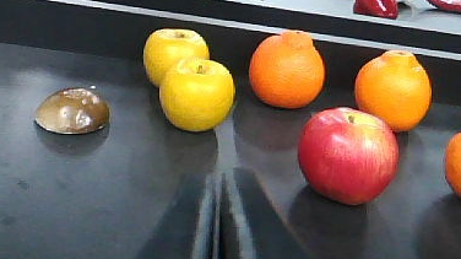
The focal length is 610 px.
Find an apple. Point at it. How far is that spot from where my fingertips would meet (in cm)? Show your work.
Where the fingertips would meet: at (221, 216), depth ~ 12.0 cm
Apple: at (348, 150), depth ~ 56.7 cm
Forward = object depth - fingertip depth = 56.7 - 12.0 = 44.7 cm
Right of the fingertips ~ 11.9 cm
Down from the fingertips ~ 5.0 cm
Straight-line distance = sqrt(forward**2 + right**2 + down**2) = sqrt(44.7**2 + 11.9**2 + 5.0**2) = 46.5 cm
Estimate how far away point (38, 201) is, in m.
0.520
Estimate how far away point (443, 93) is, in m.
0.867
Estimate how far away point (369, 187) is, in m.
0.573
